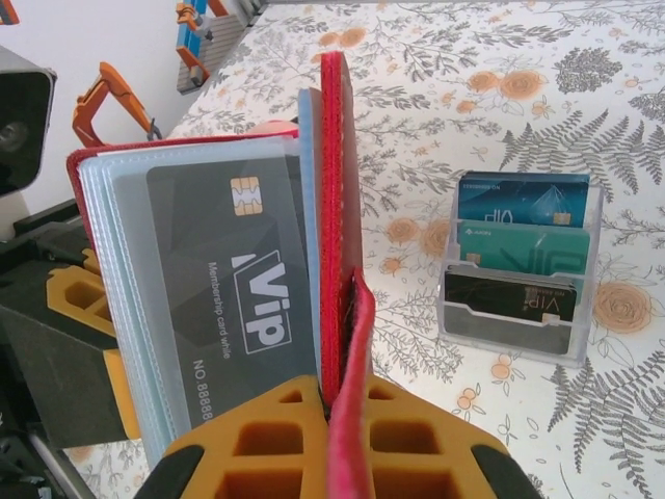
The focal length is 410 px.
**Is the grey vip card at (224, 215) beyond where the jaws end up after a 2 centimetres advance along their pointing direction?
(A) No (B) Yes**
B

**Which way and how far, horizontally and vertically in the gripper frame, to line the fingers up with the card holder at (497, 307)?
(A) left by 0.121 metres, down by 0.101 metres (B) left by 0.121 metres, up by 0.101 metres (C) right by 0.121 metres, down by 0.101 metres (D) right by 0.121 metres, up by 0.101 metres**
C

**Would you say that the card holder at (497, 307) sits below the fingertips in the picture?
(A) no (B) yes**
A

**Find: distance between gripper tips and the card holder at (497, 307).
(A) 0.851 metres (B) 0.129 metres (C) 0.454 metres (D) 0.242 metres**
D

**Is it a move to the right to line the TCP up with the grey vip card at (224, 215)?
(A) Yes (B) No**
B

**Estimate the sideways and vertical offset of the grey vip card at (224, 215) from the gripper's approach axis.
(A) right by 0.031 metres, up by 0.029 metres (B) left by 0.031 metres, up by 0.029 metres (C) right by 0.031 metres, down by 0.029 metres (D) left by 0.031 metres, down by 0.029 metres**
B

